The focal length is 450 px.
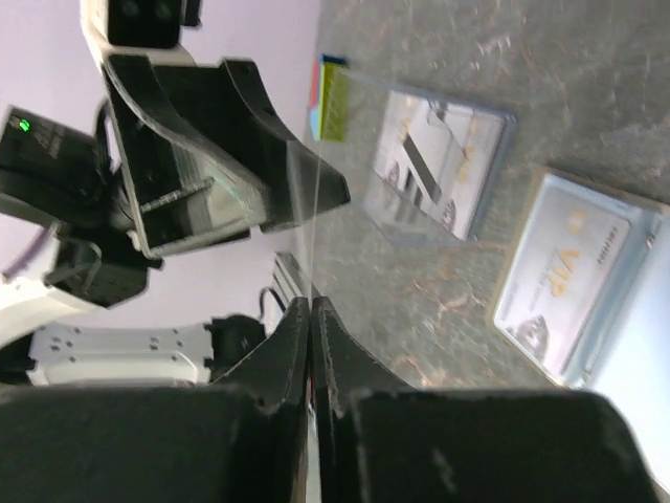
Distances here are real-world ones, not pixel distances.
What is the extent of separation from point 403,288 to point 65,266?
0.279m

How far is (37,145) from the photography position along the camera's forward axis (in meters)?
0.258

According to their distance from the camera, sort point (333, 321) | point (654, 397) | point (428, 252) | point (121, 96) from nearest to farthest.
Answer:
point (333, 321) < point (654, 397) < point (121, 96) < point (428, 252)

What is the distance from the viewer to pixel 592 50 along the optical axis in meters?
0.238

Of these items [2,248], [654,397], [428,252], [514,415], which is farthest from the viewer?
[2,248]

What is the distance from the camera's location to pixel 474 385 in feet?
1.020

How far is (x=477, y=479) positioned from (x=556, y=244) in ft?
0.772

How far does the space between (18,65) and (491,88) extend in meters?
0.695

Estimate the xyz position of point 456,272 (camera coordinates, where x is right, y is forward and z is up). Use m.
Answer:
(0.090, 0.338, -0.016)

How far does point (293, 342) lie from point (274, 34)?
0.759 metres

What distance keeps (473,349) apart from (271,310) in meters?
0.585

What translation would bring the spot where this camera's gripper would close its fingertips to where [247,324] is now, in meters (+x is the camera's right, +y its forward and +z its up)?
(-0.107, 0.435, -0.077)

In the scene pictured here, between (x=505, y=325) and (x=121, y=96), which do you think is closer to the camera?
(x=121, y=96)

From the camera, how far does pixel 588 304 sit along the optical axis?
218mm

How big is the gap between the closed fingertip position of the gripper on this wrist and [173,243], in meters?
0.094

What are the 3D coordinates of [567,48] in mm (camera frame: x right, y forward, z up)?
(128, 252, 111)

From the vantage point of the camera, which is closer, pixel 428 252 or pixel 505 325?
pixel 505 325

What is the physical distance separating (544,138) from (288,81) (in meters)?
0.598

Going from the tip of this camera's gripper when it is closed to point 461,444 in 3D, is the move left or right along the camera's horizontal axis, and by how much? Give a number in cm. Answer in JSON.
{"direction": "right", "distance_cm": 1.6}

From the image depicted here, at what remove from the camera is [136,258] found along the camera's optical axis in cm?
32.5

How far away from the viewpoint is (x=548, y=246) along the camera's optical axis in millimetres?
245

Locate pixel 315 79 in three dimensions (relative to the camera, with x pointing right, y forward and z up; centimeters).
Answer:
(-2.7, 62.2, 23.7)

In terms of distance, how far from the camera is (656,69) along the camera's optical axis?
206 millimetres

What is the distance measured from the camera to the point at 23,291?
14.18 inches

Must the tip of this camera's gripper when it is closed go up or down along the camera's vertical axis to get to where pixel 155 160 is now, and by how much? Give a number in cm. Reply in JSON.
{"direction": "up", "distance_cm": 6.2}

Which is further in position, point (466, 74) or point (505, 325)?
point (466, 74)

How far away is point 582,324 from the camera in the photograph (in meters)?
0.221
